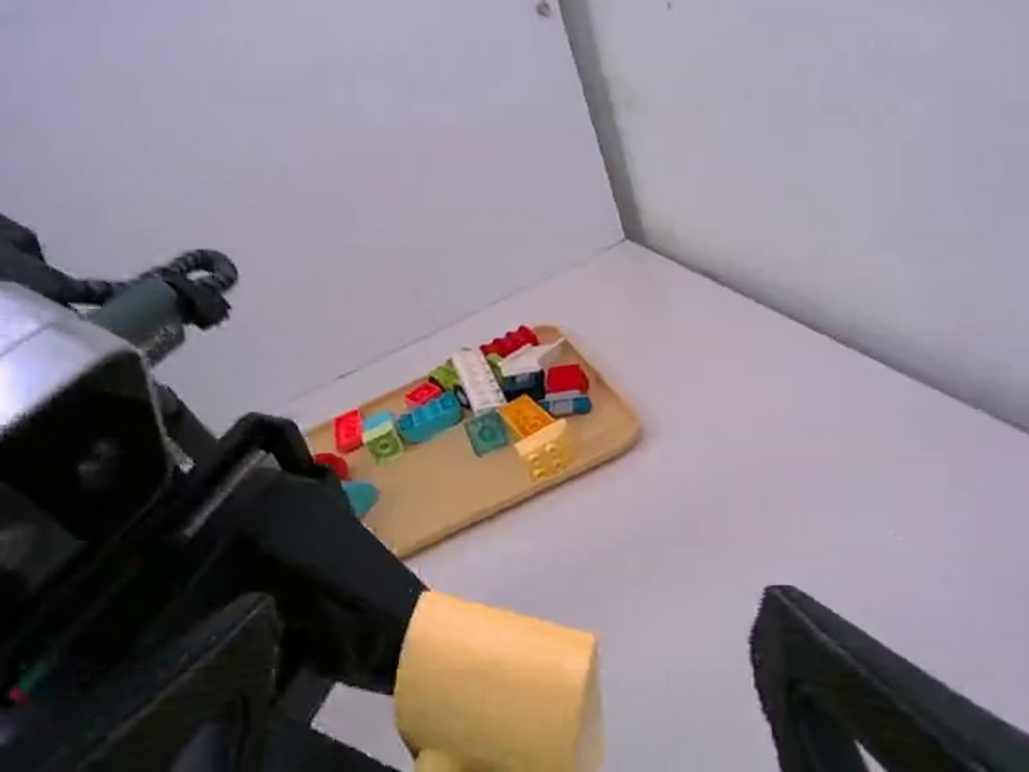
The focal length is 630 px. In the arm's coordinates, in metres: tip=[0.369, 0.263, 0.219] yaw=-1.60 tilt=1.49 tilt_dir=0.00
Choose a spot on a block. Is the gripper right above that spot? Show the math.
Block: pixel (496, 685)
Where the gripper would land: (538, 658)
Gap right in the image ≈ -0.008 m
Gap up in the image ≈ -0.002 m
Image right, in the arm's axes = (cos(yaw), sin(yaw)) = (cos(-1.60), sin(-1.60)) = (-0.029, -1.000)
Image up, in the arm's axes = (-sin(yaw), cos(yaw)) = (1.000, -0.029)
Move = gap right × image right + gap up × image up = -0.008 × (-0.029, -1.000) + (-0.002) × (1.000, -0.029) = (-0.002, 0.008) m
Target = tip + move = (0.369, 0.263) + (-0.002, 0.008) = (0.367, 0.271) m
Length of the move = √((-0.002)² + 0.008²) = 0.008 m
Lined up (within 0.02 m)? 0.008 < 0.02, so yes
